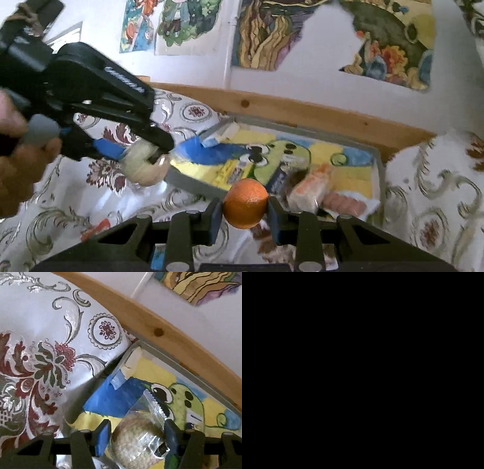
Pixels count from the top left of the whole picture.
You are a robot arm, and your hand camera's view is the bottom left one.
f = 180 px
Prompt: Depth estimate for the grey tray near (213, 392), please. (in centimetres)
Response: About 36.8 cm.

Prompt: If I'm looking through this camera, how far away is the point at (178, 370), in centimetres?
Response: About 37.1 cm.

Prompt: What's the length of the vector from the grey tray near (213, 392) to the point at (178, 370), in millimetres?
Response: About 106 mm.

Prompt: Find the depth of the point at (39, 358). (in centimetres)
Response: About 20.9 cm.

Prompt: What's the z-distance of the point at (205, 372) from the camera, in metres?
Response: About 0.358 m.

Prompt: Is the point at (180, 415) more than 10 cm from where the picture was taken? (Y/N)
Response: Y.

